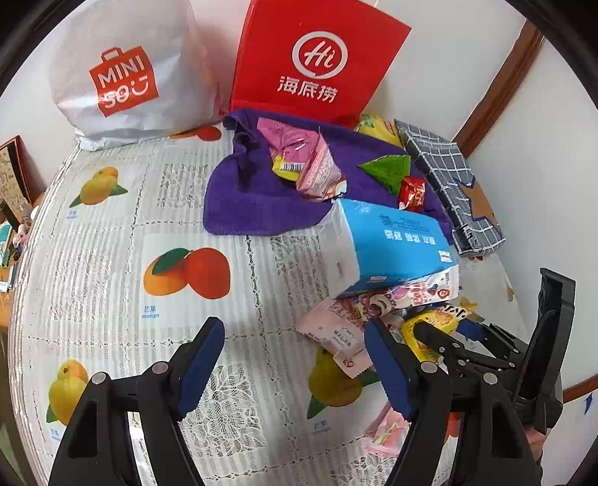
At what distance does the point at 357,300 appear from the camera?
21.8cm

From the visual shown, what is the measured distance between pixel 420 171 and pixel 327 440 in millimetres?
444

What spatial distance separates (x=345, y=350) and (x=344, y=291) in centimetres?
5.4

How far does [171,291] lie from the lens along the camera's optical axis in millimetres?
177

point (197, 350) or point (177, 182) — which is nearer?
point (197, 350)

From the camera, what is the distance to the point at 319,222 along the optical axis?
261mm

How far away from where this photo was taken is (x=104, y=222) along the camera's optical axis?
0.610 feet

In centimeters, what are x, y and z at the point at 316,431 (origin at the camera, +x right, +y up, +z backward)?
(1.6, -15.2, -14.3)

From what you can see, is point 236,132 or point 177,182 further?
point 236,132

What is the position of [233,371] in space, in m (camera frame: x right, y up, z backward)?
(-0.052, -0.100, -0.158)

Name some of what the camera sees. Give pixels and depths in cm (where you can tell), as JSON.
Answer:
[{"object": "purple towel", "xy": [254, 198], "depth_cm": 21.4}, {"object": "white Miniso bag", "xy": [118, 69]}, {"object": "fruit-print tablecloth", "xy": [110, 270], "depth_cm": 16.5}, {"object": "red paper bag", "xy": [314, 62], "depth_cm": 27.2}, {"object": "pink packet", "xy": [333, 330], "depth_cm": 18.5}]

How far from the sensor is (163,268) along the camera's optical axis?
186mm

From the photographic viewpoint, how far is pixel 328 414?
154 mm

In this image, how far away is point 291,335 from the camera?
0.19 m

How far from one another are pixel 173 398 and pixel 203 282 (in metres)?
0.14

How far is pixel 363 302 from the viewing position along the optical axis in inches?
8.32

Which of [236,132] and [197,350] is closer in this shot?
[197,350]

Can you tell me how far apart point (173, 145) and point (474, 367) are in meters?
0.42
